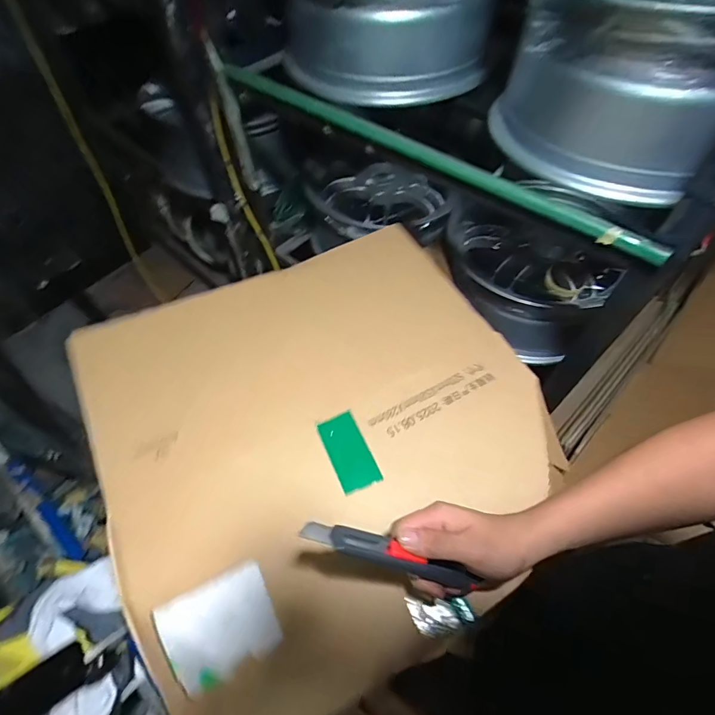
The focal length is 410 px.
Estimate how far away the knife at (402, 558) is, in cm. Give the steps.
Opposite edges: (304, 525), (480, 583)
Actual span across the view ≈ 15.9 cm
Span in the image = sqrt((480 - 304)^2 + (583 - 525)^2) = 185 px
Distance from the camera = focal length * actual span / span in the image = 410 * 15.9 / 185 = 35.2 cm
